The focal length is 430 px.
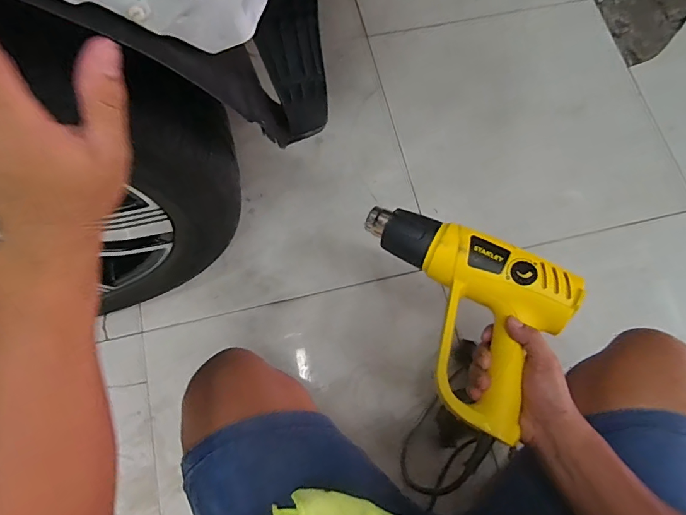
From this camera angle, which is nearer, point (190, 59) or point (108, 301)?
point (190, 59)

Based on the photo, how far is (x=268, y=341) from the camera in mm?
872

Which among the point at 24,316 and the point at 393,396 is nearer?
the point at 24,316

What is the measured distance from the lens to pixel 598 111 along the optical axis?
985mm

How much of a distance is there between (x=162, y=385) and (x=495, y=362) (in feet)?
2.15

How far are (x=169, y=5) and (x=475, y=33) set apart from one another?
96.2cm

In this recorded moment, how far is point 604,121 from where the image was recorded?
0.98 meters

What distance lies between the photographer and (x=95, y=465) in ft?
0.90

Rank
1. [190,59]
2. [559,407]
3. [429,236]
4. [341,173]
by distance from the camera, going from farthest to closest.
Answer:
[341,173]
[429,236]
[559,407]
[190,59]

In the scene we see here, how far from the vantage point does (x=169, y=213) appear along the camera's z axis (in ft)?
1.85

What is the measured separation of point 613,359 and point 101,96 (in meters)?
0.56

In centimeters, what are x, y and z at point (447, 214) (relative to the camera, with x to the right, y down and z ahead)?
(22.0, -9.1, 91.0)

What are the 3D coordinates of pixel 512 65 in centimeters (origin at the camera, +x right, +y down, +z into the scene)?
(40.7, -46.0, 103.5)

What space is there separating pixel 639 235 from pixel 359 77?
733 millimetres

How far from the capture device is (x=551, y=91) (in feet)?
3.31

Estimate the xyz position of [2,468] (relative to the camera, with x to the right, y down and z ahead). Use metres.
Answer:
(-0.195, 0.121, 0.249)

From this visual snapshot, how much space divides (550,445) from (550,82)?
2.881 ft

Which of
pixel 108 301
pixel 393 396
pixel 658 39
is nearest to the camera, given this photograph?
pixel 108 301

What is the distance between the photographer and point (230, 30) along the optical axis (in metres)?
0.34

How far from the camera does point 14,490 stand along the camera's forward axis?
0.25 meters

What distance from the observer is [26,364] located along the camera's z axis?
259 millimetres

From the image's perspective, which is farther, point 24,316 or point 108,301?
point 108,301

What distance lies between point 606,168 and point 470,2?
551 mm
